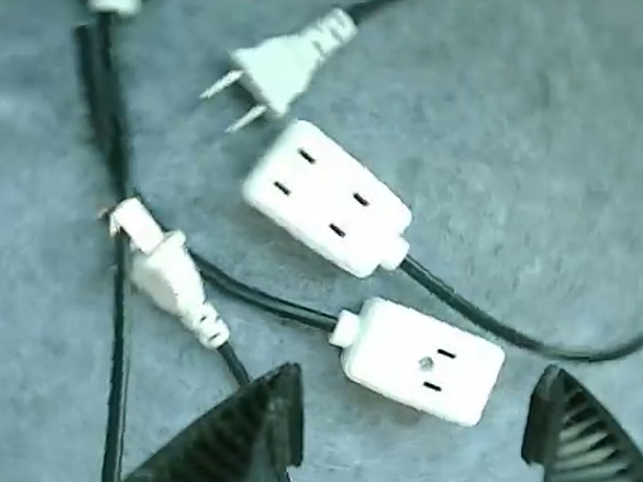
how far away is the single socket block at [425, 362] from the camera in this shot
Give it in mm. About 210 mm.
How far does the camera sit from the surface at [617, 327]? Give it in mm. 241 mm.
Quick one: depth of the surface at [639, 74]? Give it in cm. 23.9 cm or so.
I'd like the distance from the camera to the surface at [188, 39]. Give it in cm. The camera is 20.3 cm from the surface at [188, 39].
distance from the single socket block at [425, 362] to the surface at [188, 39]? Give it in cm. Straight line: 12.9 cm.
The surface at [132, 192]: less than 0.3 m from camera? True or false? true
